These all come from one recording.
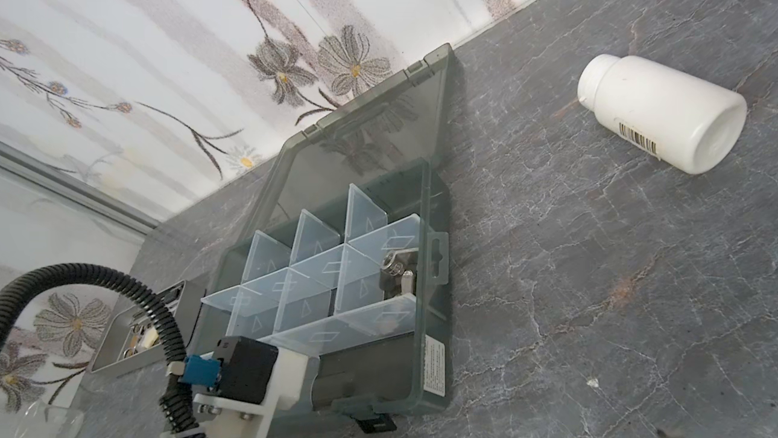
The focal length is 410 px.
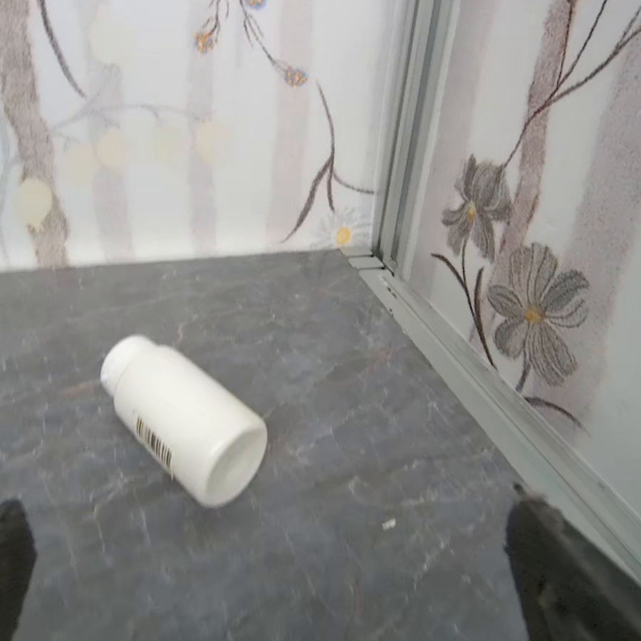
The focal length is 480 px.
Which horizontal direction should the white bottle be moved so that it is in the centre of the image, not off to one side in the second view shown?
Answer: right
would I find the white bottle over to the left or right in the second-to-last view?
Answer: right
